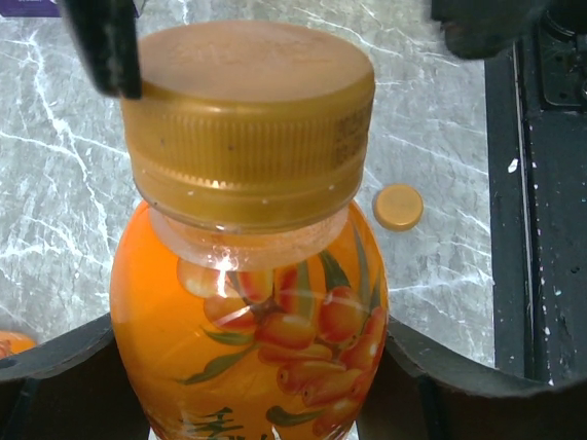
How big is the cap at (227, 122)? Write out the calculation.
Physical span ≈ 3.5 cm
Edge pixels: (121, 107), (366, 142)
Apparent span = √((366 - 121)² + (142 - 107)²) = 247 px
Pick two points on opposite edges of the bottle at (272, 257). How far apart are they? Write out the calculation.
Physical span ≈ 5.4 cm
Edge pixels: (115, 257), (380, 257)
Apparent span = 380 - 115 = 265 px
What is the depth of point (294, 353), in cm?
7.0
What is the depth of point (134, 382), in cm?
8.5
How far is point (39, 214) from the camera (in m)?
0.398
